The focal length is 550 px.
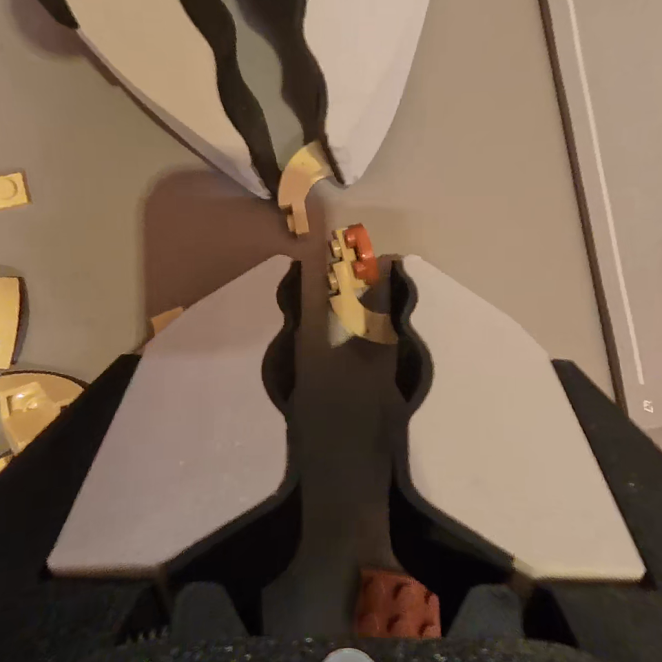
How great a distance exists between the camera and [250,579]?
7.6 cm

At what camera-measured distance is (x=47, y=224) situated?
14.3 centimetres

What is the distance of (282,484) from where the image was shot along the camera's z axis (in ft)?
0.24

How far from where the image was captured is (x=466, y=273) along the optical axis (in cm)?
14.9

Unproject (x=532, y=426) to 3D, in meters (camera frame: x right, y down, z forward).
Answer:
(0.030, 0.014, 0.082)

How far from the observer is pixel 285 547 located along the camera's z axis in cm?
7.7

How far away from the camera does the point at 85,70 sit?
0.14 metres

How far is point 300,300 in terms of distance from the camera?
0.445 ft

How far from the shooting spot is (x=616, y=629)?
0.06 m

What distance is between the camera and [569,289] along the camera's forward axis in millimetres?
151
